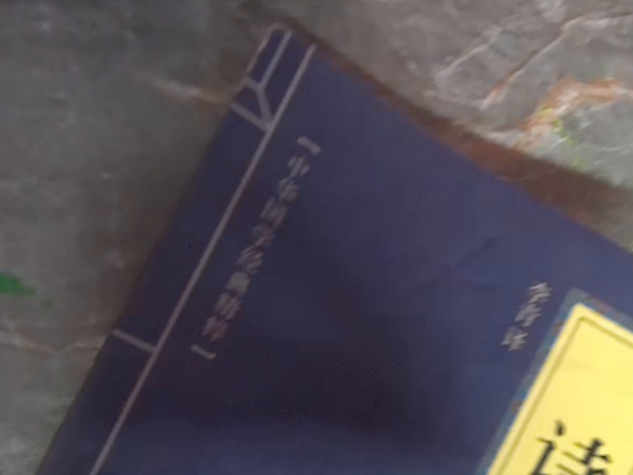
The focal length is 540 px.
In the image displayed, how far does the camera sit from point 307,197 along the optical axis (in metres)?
0.118

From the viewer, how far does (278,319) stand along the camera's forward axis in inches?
4.52

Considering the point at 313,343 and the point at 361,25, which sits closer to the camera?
the point at 313,343

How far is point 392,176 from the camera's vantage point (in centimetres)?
12.0

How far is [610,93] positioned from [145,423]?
0.478 ft

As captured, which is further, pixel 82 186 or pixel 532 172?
pixel 532 172

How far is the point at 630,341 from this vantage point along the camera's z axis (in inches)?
4.49

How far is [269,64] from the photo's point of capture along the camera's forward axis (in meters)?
0.120

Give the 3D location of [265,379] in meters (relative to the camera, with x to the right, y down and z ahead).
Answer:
(-0.011, 0.028, 0.113)

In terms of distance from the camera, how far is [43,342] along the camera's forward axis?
11.9 centimetres

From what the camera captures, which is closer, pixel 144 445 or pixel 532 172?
pixel 144 445

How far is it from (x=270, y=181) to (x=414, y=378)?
0.164 feet

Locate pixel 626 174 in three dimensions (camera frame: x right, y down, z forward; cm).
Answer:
(8.9, -1.7, 15.3)

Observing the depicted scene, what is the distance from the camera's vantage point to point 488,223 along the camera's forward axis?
0.119 metres

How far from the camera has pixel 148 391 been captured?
11.1cm

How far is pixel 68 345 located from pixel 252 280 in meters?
0.042

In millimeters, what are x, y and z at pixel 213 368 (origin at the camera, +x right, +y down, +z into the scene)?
(-21, 26, 113)

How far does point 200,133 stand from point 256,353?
0.158ft

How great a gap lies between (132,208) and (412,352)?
6.8 cm

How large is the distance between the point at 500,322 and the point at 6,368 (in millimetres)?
105

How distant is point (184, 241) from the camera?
0.115 meters
